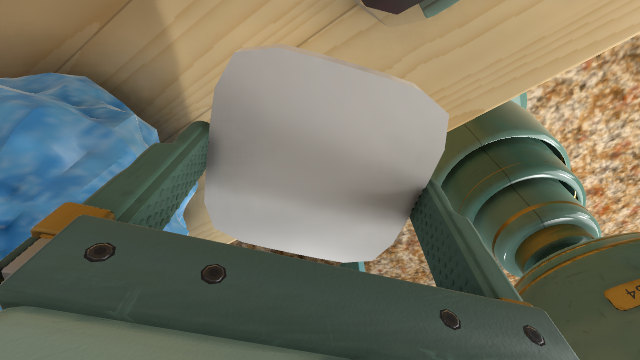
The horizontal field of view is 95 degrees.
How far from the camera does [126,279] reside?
0.169ft

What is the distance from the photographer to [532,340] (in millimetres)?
65

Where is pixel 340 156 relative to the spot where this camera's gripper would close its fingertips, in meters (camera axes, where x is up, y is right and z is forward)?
(0.005, 0.011, -0.016)

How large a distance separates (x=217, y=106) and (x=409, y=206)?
0.342 feet

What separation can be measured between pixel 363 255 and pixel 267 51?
11.9 cm

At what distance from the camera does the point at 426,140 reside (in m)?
0.13

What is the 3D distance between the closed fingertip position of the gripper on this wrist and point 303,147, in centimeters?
2.1

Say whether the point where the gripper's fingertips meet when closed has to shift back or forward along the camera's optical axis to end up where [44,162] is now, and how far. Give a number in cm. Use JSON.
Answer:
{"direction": "forward", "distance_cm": 2.1}

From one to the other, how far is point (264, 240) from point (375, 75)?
104 millimetres

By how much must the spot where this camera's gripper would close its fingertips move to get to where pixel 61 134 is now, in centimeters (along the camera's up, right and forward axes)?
(2.1, -15.4, 2.4)

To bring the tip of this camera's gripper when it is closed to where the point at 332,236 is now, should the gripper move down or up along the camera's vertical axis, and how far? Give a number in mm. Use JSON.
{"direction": "down", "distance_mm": 37}

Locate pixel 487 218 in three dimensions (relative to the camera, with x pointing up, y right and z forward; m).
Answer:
(-0.076, 0.331, 0.583)

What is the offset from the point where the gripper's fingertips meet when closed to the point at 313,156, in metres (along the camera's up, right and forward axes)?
(0.005, -0.002, -0.016)

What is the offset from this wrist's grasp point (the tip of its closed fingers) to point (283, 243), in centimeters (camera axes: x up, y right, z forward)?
(-4.2, -1.9, 1.4)

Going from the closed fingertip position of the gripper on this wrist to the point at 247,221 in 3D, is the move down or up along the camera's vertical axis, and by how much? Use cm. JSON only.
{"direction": "down", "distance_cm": 2.8}

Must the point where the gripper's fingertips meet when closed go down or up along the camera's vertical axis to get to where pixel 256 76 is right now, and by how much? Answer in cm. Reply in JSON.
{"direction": "up", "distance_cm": 3.6}

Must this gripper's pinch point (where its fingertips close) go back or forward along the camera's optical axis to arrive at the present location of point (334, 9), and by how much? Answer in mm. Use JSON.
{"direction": "forward", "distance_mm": 68}

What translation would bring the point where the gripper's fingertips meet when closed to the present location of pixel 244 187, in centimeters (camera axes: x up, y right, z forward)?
(-1.0, -3.6, -0.6)

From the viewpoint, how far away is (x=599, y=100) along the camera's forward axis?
1.10 meters

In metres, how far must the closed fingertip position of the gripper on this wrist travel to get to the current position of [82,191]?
0.15
